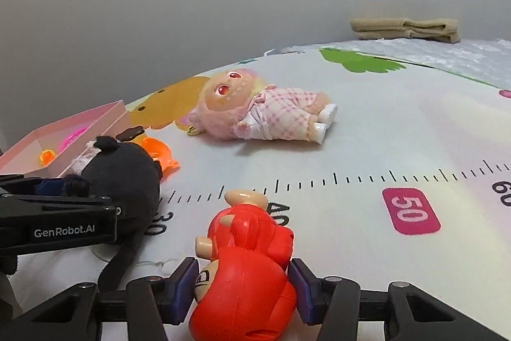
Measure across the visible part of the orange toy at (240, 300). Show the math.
Real size ≈ 3.8 cm
Edges: (195, 292), (293, 310)
Size in pixels = sqrt((293 - 195)^2 + (310 - 292)^2) = 100 px
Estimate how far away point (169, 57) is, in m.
1.18
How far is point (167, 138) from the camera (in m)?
0.41
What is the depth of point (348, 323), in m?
0.07
